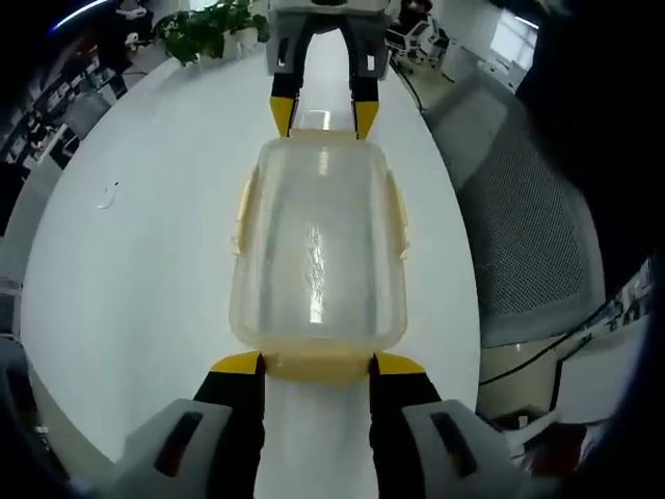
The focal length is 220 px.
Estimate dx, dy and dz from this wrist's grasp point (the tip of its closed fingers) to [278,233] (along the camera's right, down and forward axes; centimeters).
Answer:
(-3.7, -6.5, 4.9)

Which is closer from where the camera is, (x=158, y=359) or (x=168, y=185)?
(x=158, y=359)

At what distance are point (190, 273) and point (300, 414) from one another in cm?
18.6

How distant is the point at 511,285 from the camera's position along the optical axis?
196mm

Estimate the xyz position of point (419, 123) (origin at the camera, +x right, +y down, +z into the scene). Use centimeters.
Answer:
(17.5, -24.4, 34.3)

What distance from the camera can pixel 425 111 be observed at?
35.9cm

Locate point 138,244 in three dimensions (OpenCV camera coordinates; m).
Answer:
(-0.260, -0.009, 0.219)

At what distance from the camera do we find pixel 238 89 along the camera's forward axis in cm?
37.1

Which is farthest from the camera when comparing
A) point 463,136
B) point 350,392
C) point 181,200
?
point 463,136

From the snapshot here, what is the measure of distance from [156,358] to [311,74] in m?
0.618

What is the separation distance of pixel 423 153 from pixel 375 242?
22.5 cm

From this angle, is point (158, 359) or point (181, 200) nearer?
point (158, 359)

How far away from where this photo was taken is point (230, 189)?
0.255 metres

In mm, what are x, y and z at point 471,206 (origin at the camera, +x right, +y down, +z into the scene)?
(220, -69, 281)

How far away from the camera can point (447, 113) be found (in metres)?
0.323

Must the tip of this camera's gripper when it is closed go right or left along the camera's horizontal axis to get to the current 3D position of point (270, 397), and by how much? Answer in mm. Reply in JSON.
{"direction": "left", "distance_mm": 51}

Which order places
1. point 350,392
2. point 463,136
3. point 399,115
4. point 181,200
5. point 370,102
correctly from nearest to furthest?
point 370,102
point 350,392
point 181,200
point 463,136
point 399,115

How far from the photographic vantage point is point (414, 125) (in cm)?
33.6

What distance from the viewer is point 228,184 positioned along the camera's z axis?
0.258 m

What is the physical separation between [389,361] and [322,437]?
0.457ft

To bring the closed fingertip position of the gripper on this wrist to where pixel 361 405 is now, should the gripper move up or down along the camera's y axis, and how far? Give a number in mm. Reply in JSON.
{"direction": "down", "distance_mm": 96}

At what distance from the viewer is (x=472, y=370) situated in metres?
0.181

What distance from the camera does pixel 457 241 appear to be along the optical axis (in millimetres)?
242

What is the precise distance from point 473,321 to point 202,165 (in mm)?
417

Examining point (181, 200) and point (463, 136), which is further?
point (463, 136)

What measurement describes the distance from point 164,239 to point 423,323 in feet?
1.048

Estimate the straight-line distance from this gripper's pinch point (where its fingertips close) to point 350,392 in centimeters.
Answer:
9.9
